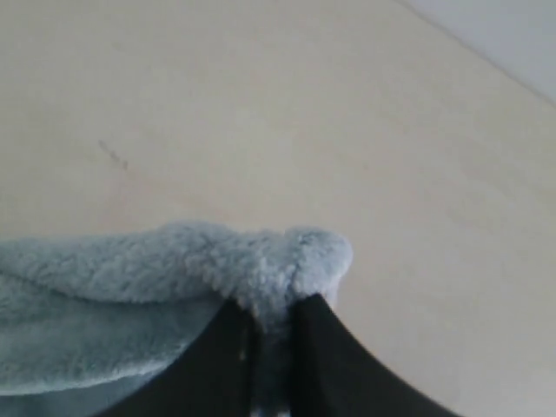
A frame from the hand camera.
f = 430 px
Quick one: point (465, 269) or point (314, 280), which is farther out from the camera?
A. point (465, 269) B. point (314, 280)
A
Which of point (421, 401) or point (177, 348) is the shorter distance from the camera?
A. point (177, 348) B. point (421, 401)
B
How far away from the viewer does point (361, 42) sit?
A. 9.9 inches B. 14.1 inches
B
Distance of point (263, 16) relative to point (314, 280)?
A. 5.3 inches B. 22.0 inches C. 10.8 inches D. 44.6 inches
C
Give the depth of point (300, 73) relative to the camera.
A. 22.7 inches B. 13.0 inches
B
